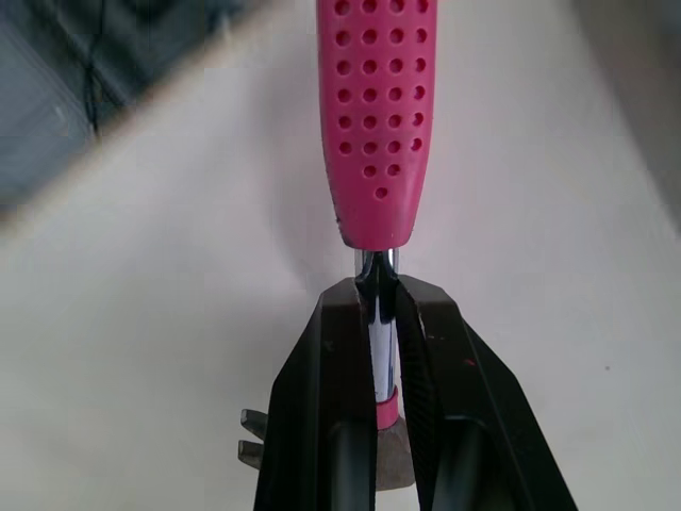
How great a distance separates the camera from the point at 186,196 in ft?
0.357

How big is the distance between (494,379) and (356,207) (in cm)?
4.0

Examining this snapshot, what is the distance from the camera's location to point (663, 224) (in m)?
0.117

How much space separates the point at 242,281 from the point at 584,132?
0.101 metres

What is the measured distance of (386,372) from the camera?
0.100m

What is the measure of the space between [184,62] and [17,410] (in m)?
0.116

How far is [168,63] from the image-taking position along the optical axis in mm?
101

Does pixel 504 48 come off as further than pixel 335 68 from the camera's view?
Yes

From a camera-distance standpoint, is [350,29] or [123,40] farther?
[123,40]

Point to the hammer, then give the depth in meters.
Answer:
(375, 118), 0.074 meters

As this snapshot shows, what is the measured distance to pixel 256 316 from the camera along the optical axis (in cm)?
11.9

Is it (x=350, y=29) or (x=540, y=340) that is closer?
(x=350, y=29)

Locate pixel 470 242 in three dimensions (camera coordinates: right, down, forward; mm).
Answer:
(37, -4, 114)

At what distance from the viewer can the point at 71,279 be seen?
0.115m

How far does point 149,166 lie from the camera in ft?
0.351

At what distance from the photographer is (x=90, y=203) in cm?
11.0

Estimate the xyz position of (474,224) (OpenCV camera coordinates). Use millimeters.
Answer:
(38, -9, 112)

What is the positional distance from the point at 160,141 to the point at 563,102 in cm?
10.5
